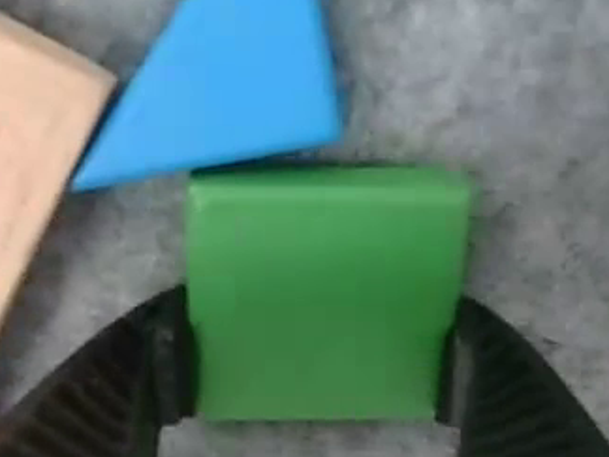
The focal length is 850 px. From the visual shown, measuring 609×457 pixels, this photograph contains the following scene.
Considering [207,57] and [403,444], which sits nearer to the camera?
[207,57]

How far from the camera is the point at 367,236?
10.9 centimetres

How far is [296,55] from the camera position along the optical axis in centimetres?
10.2

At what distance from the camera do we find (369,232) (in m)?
0.11

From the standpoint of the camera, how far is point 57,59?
3.85 inches

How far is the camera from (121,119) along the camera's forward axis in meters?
0.10

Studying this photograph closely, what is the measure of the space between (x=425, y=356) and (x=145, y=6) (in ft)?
0.19

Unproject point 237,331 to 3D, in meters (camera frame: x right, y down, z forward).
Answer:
(-0.009, 0.013, 0.111)

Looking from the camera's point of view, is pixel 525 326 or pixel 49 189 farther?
pixel 525 326

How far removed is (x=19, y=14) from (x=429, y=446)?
8.6cm

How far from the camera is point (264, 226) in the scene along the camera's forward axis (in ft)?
0.35

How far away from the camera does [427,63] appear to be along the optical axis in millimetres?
111

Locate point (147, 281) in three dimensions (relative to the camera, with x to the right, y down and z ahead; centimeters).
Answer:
(-2.2, 0.7, 11.9)

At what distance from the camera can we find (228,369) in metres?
0.11

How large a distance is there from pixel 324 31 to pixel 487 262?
0.139 ft

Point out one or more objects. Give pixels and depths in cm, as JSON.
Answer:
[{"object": "light blue triangle", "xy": [230, 66], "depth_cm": 10.2}, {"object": "green square", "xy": [329, 290], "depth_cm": 11.1}]

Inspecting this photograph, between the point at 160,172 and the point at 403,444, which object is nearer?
the point at 160,172

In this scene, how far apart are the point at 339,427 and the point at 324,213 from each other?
1.53 inches
